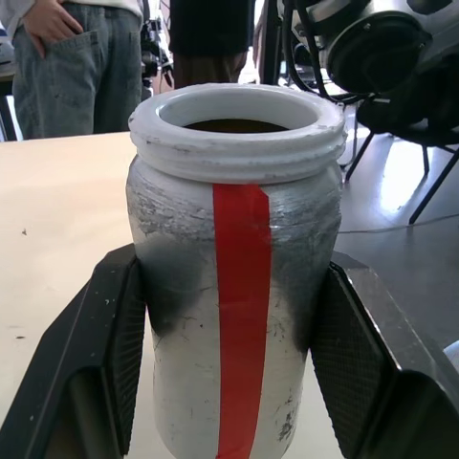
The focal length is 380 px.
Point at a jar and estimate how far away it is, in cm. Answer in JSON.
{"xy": [233, 182], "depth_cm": 6.1}
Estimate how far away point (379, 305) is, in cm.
6.6
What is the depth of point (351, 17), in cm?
26.3
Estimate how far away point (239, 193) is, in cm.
6.2
